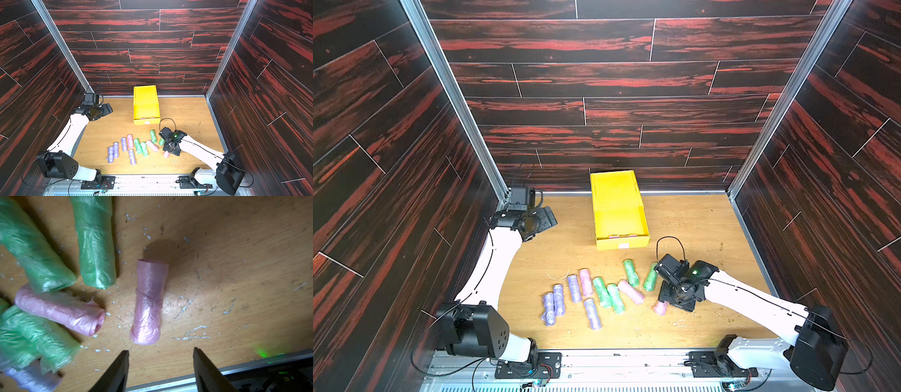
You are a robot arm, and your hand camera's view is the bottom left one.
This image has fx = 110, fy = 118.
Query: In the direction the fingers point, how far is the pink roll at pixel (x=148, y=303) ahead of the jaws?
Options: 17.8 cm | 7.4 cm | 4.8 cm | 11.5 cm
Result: 4.8 cm
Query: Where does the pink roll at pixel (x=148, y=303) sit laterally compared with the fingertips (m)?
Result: 0.013 m left.
